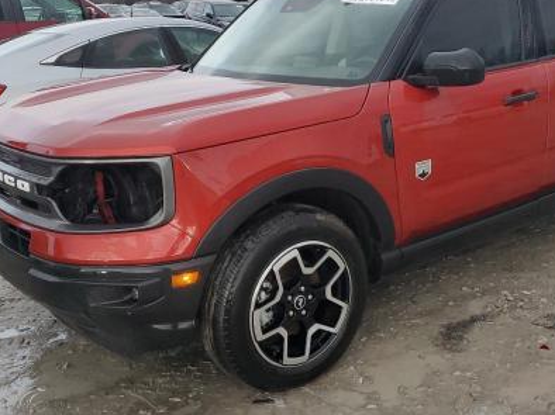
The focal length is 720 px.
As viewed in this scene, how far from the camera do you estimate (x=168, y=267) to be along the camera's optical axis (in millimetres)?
2792

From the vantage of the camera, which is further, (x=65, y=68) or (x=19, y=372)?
(x=65, y=68)

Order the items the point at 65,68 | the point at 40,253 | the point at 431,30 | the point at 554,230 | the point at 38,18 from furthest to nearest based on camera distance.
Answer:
the point at 38,18 → the point at 65,68 → the point at 554,230 → the point at 431,30 → the point at 40,253

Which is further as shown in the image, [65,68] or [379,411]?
[65,68]

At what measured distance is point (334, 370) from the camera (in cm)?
337

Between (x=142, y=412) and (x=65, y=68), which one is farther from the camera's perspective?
(x=65, y=68)

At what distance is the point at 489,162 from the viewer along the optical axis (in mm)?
3723

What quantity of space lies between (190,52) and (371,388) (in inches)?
179

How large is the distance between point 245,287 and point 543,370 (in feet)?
4.68

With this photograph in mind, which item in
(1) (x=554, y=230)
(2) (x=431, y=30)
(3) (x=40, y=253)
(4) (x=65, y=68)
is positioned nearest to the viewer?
(3) (x=40, y=253)

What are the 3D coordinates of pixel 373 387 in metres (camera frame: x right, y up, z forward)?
(0.43, -0.79, 3.21)

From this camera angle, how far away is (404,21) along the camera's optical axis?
3.49 m

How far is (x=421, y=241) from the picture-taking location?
3.57 meters

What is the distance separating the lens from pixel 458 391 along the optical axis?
3.13 metres

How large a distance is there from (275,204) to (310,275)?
35cm

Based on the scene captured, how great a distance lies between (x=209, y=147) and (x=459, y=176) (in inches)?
56.0

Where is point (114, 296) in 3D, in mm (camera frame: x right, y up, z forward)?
(-614, -334, 2818)

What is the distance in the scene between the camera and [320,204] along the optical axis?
130 inches

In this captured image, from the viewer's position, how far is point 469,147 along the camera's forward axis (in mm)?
3595

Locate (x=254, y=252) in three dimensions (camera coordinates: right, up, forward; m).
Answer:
(-0.09, -0.18, 2.92)

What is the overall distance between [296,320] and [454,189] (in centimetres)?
108

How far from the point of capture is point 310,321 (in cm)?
322

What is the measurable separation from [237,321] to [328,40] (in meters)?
1.61
